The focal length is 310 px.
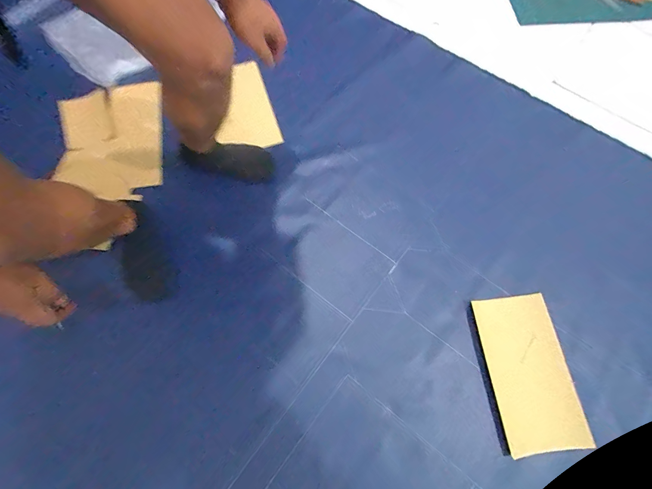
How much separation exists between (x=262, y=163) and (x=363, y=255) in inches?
14.29

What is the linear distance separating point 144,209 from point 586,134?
1.168 m

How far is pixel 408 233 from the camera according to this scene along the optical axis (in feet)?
2.454

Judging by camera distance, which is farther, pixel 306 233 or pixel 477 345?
pixel 306 233

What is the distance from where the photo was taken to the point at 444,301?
69.1 cm

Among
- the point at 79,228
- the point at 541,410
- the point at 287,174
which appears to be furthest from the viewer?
the point at 287,174

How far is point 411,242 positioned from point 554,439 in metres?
0.458

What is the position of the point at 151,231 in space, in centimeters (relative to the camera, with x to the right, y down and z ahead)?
(-43.6, -3.3, 77.2)

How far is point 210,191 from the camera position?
2.698ft

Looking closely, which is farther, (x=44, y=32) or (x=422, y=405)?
(x=44, y=32)

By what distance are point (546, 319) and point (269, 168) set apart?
28.95 inches

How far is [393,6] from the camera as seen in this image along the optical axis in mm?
1360

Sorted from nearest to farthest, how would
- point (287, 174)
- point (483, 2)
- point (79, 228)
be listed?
point (79, 228), point (287, 174), point (483, 2)

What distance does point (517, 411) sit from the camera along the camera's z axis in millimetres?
601

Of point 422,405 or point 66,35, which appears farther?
point 66,35

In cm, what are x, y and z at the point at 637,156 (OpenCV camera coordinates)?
(80.8, -23.0, 80.3)

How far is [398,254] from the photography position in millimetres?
732

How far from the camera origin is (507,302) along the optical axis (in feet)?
2.201

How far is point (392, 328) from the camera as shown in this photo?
68.4cm

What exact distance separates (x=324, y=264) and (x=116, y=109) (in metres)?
0.771

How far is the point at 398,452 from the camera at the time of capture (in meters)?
0.606

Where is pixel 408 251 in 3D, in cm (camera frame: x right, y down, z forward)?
(19.4, 1.7, 73.2)

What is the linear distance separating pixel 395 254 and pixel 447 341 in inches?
8.62
